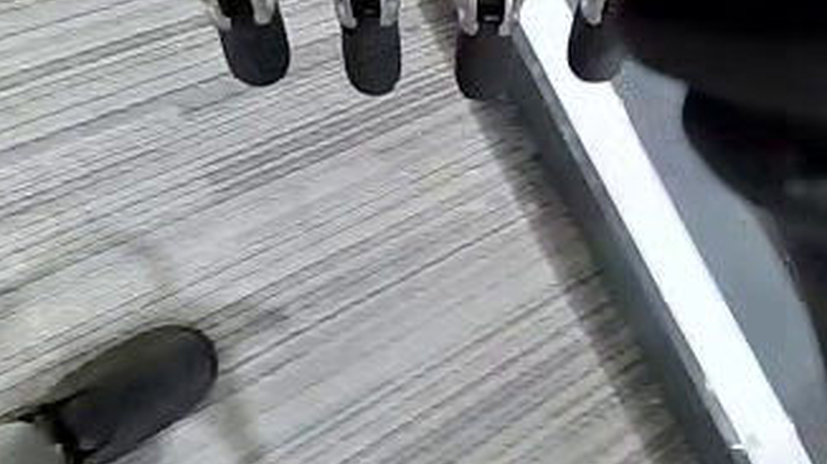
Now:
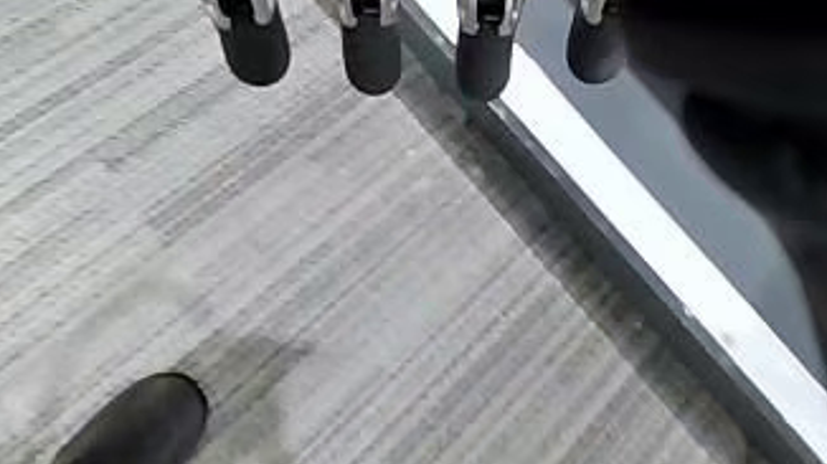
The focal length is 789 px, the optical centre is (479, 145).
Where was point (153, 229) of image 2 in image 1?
[210, 183]
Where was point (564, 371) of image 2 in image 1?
[569, 428]
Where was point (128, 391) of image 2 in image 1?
[145, 335]
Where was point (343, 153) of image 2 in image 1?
[409, 155]
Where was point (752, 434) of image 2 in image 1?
out of view
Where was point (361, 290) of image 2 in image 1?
[392, 293]
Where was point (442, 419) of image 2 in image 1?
[439, 443]
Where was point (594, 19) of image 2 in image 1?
on the gripper
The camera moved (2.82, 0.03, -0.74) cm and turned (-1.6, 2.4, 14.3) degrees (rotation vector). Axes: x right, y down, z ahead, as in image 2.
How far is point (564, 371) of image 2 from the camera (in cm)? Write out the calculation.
In image 1: (569, 428)
Lens distortion: small
Without the rotation = (569, 428) rotated by (1.6, -2.4, -14.3) degrees = (599, 376)
Disparity in x = 599 - 564 = 35 px
Pixels from centre = 599 - 479 = 120 px
Depth = (focal length * move right - pixels from centre * move ahead) / disparity = (789 * 2.82 - 120 * (-0.74)) / 35 = (2224.98 - (-88.8)) / 35 = 2313.78 / 35 = 66.1 cm
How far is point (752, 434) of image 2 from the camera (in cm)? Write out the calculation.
In image 1: out of view, so can't triangulate
Depth by eye ≈ 71.0 cm
